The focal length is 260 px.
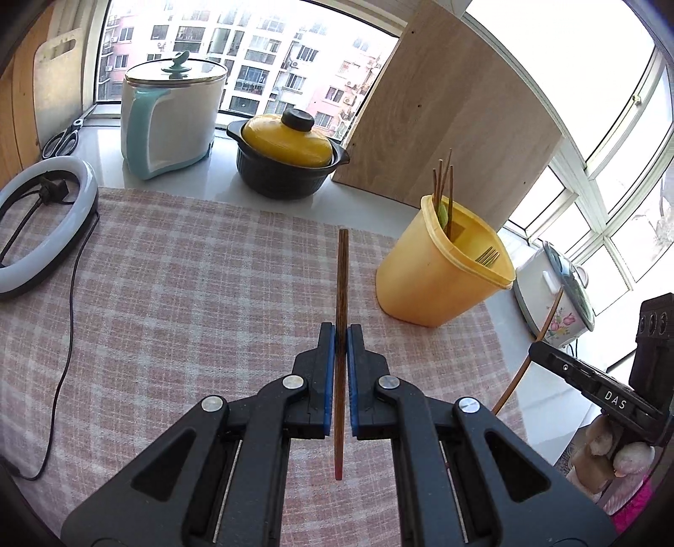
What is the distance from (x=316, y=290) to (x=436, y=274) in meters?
0.14

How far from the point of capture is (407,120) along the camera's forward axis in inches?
16.16

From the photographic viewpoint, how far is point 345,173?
476 millimetres

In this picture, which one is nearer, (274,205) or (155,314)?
(155,314)

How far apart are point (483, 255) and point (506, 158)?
0.36 metres

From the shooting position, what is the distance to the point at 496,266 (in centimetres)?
30.4

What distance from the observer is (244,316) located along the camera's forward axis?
252mm

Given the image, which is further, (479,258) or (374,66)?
(374,66)

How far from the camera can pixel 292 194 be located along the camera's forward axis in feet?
1.24

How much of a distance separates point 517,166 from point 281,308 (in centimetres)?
64.9

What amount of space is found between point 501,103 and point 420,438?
0.61m

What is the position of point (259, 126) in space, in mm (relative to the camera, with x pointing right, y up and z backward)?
(-112, 199, -320)

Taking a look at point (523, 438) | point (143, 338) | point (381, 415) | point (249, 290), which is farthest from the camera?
point (523, 438)

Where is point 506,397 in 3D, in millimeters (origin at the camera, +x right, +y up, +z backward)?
(147, -116, -171)

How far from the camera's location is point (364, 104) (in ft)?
1.30

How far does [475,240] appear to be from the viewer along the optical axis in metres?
0.34

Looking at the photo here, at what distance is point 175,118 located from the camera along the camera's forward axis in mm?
248
